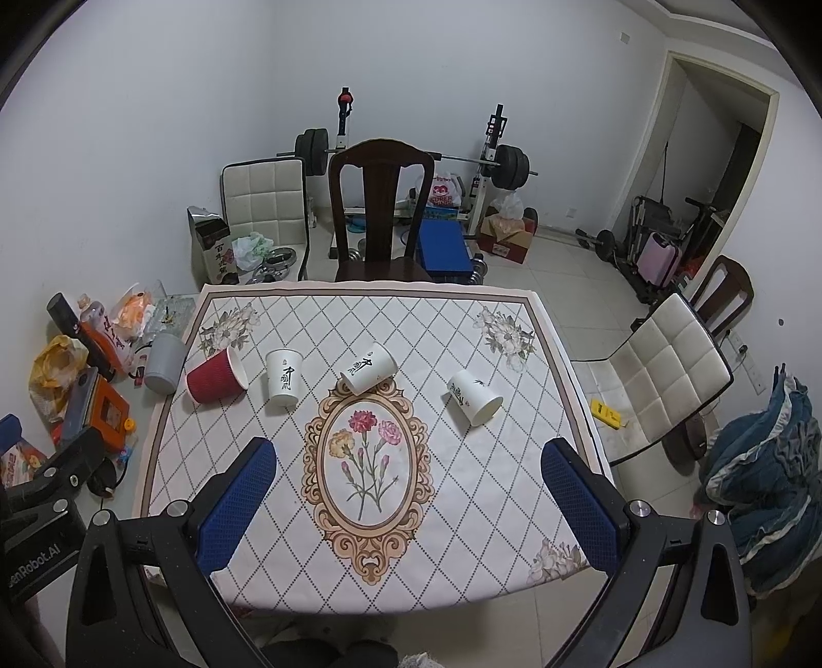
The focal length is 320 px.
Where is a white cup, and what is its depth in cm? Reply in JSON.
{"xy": [472, 395], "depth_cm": 53.7}
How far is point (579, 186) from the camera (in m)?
2.25
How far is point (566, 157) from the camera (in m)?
2.03
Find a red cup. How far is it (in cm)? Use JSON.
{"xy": [221, 376], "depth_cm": 48.8}
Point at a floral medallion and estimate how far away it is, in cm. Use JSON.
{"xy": [366, 479], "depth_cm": 48.2}
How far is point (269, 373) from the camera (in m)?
0.53
